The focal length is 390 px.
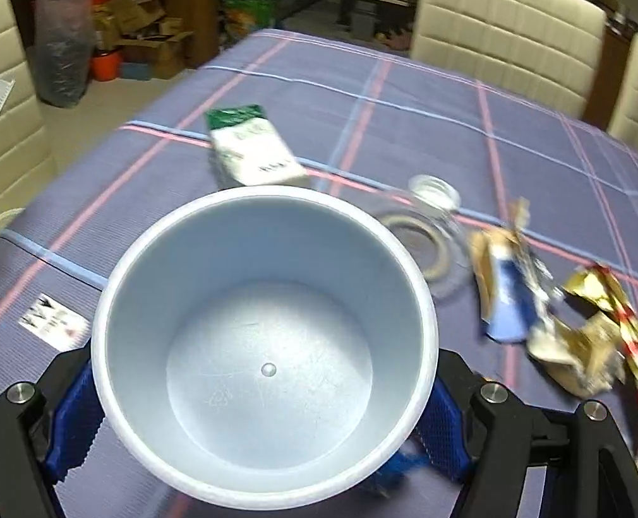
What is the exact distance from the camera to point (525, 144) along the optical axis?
1.381ft

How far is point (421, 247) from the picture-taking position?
0.278 m

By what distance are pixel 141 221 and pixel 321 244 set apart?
192 millimetres

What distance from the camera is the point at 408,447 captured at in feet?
0.596

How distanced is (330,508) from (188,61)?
251.9cm

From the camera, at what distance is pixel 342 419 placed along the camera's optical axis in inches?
4.20

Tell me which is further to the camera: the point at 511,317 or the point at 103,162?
the point at 103,162

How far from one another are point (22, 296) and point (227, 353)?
0.181m

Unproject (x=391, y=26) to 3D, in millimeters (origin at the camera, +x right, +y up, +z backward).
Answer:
(702, 1967, -2899)

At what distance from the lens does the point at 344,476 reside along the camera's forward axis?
0.076 metres

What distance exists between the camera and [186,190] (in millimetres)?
283

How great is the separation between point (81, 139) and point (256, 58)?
1.544 m

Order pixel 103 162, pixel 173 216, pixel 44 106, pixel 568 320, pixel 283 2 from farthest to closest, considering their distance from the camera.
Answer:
1. pixel 283 2
2. pixel 44 106
3. pixel 103 162
4. pixel 568 320
5. pixel 173 216

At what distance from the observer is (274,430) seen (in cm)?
10.4

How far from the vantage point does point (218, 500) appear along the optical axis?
0.228 ft

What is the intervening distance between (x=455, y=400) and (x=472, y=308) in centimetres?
18.0

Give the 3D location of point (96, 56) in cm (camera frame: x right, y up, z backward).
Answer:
(-132.4, 122.8, -185.6)

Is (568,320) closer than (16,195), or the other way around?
(568,320)

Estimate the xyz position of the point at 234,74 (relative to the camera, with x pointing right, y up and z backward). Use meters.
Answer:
(-0.101, 0.229, -0.436)

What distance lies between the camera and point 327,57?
50.4cm

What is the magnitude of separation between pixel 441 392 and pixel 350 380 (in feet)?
0.107

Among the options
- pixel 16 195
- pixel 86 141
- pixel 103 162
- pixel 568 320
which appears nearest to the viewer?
pixel 568 320

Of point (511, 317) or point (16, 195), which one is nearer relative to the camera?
point (511, 317)
